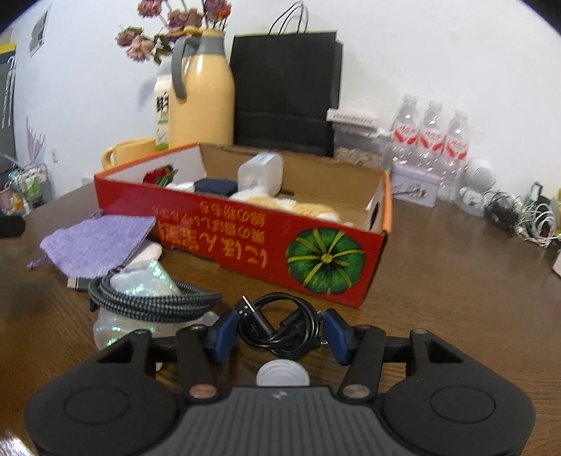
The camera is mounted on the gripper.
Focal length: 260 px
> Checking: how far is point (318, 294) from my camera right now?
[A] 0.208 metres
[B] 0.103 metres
[A] 0.208 metres
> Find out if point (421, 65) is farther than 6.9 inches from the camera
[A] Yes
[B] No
[A] Yes
